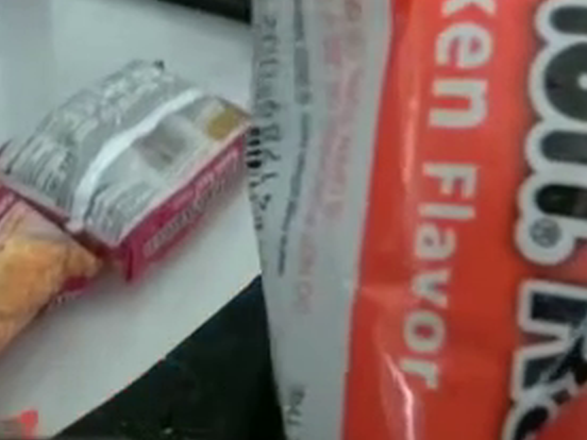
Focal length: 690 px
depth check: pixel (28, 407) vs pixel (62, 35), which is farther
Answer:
Pixel (62, 35)
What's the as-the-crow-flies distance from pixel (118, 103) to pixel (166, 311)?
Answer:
119mm
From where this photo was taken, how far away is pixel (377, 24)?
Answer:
60mm
